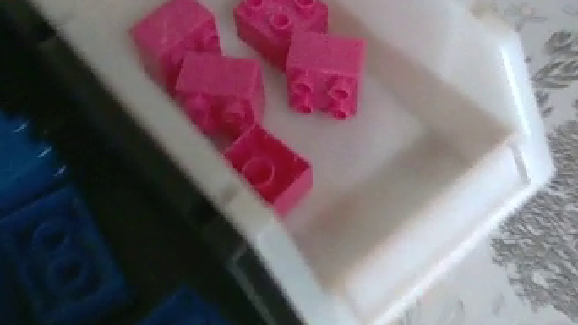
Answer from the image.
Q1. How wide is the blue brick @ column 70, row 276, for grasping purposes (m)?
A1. Approximately 0.033 m

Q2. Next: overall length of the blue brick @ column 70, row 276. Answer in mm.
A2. Approximately 53 mm

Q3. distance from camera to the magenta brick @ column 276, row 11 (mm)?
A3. Approximately 300 mm

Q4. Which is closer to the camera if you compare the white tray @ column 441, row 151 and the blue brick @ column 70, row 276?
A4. The blue brick

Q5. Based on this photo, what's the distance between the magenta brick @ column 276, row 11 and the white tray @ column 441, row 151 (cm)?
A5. Approximately 9.9 cm

